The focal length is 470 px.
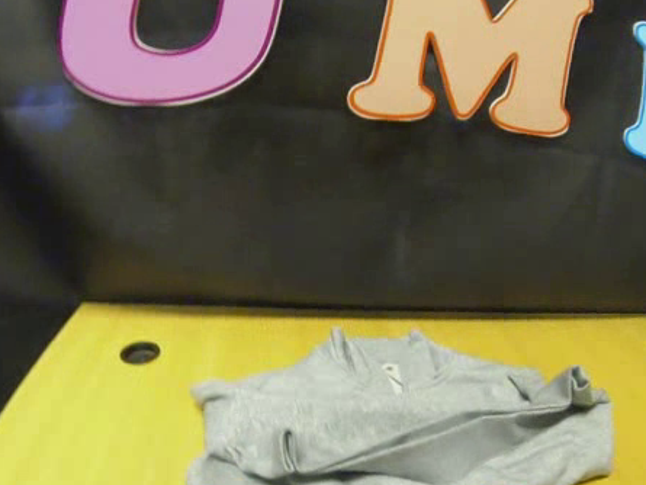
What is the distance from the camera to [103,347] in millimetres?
550

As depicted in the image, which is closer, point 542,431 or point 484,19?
point 542,431

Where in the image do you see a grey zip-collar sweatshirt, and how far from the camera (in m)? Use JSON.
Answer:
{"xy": [402, 437], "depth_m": 0.365}

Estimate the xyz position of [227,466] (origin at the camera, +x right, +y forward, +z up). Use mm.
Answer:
(-88, 346, -211)

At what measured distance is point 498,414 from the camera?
1.261ft

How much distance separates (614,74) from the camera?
54.3cm

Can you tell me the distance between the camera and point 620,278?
65.7 centimetres

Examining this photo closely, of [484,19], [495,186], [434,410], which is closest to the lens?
[434,410]

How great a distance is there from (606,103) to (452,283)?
386mm

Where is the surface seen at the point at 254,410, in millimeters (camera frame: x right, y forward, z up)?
(-64, 382, -165)

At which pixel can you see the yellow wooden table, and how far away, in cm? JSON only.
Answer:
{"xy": [68, 466], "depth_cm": 34.5}

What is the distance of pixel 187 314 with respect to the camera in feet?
2.116

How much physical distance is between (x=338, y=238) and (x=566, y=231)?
0.337 metres

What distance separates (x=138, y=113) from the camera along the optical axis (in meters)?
0.506

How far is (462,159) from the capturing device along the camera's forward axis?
1.886 feet

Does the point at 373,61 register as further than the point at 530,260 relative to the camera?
No

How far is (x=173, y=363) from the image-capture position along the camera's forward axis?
53.1 centimetres

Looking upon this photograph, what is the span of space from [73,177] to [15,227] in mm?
118

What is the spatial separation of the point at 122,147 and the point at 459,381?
0.517 meters
